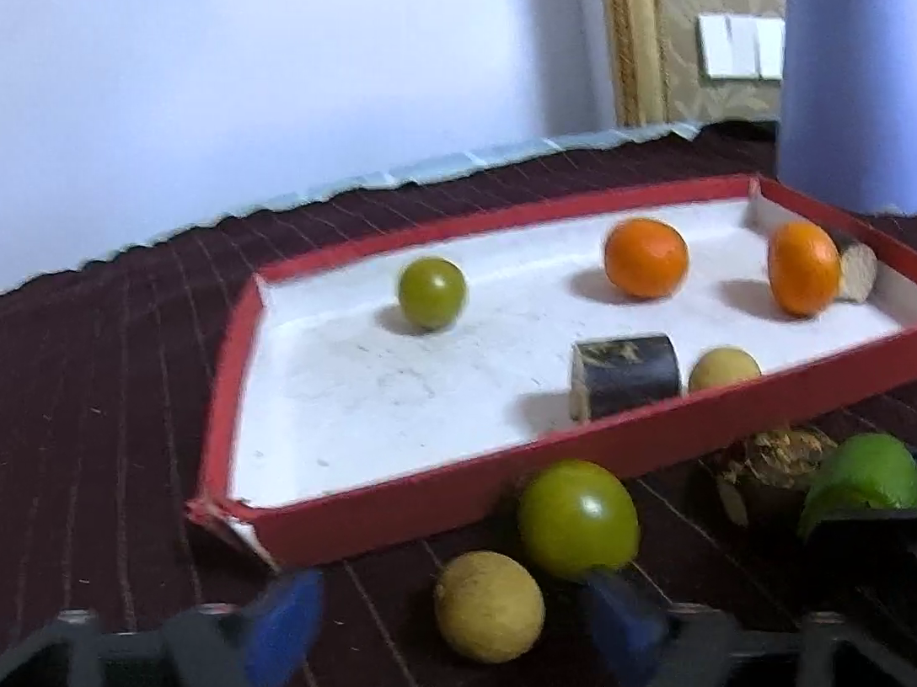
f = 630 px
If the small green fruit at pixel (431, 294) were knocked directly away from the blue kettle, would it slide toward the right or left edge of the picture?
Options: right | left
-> left
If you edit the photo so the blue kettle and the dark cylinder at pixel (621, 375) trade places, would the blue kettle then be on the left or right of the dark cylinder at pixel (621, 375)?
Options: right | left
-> left
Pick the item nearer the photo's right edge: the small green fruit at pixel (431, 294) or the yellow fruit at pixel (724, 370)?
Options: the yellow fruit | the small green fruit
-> the yellow fruit
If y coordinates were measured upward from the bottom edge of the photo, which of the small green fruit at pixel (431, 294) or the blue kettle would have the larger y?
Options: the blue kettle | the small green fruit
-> the blue kettle
